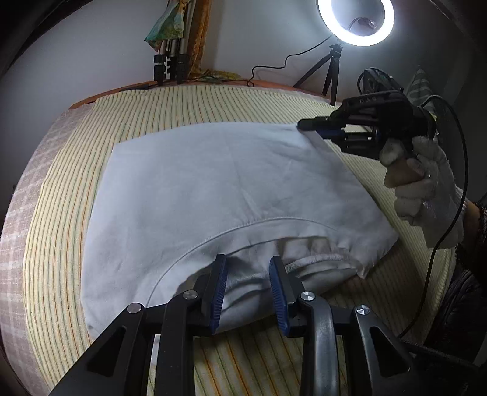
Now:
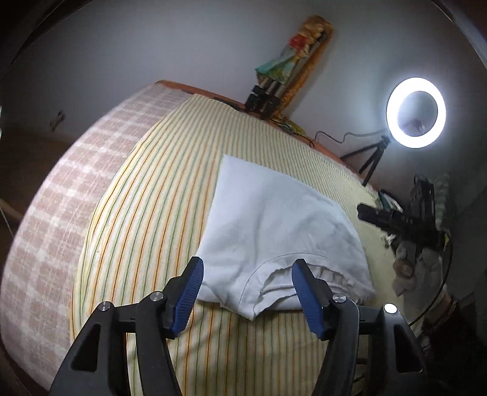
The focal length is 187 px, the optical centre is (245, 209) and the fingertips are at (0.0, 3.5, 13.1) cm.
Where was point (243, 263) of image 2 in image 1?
[135, 281]
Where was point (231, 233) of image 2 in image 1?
[107, 246]
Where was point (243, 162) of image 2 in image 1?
[135, 140]
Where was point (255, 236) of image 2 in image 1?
[146, 234]
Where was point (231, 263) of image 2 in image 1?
[114, 289]
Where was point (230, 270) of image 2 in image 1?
[116, 299]
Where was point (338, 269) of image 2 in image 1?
[314, 230]
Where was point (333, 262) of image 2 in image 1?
[302, 221]
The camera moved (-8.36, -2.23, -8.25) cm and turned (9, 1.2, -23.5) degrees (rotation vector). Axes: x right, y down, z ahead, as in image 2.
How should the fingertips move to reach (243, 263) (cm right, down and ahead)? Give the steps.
In image 1: (135, 281)
Lens distortion: too large to triangulate
Estimated depth ≈ 17.9 cm
Right of the camera = (x − centre x) × depth / focal length = (243 − 245) × 17.9 / 187 = -0.2 cm
Down from the camera = (y − centre y) × depth / focal length = (263 − 209) × 17.9 / 187 = 5.2 cm
Offset = (right, down, depth) − fingertips = (-0.2, 5.2, 17.9) − (0.0, 3.5, 13.1) = (-0.2, 1.7, 4.8) cm
Between the fingers? no
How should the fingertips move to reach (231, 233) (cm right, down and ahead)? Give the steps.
In image 1: (107, 246)
Lens distortion: too large to triangulate
Estimated depth ≈ 19.4 cm
Right of the camera = (x − centre x) × depth / focal length = (231 − 245) × 19.4 / 187 = -1.5 cm
Down from the camera = (y − centre y) × depth / focal length = (233 − 209) × 19.4 / 187 = 2.5 cm
Offset = (right, down, depth) − fingertips = (-1.5, 2.5, 19.4) − (0.0, 3.5, 13.1) = (-1.5, -1.0, 6.3) cm
Between the fingers? no
